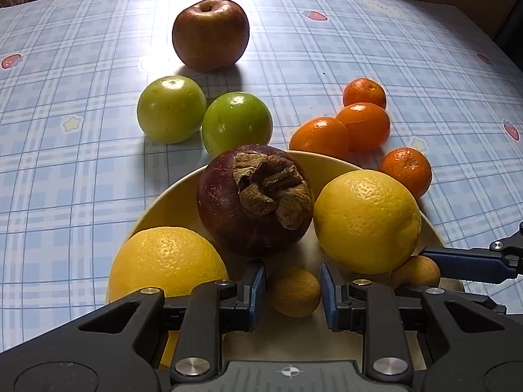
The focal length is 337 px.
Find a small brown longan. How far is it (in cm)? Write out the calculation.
Location: (293, 297)
Opposite edges: (293, 267), (293, 318)
Apparent size = 318 - 267 = 51 px
Physical size ~ 2.3 cm
Distance from the camera = focal length * physical size / apparent size = 337 * 2.3 / 51 = 15.2 cm
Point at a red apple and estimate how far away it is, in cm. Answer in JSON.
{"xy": [210, 34], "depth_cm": 23.0}
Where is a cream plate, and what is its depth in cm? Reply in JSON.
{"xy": [173, 198], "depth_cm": 17.4}
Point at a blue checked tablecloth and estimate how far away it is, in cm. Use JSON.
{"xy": [51, 176], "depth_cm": 18.8}
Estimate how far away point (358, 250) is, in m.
0.159
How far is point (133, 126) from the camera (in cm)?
22.5
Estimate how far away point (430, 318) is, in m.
0.084
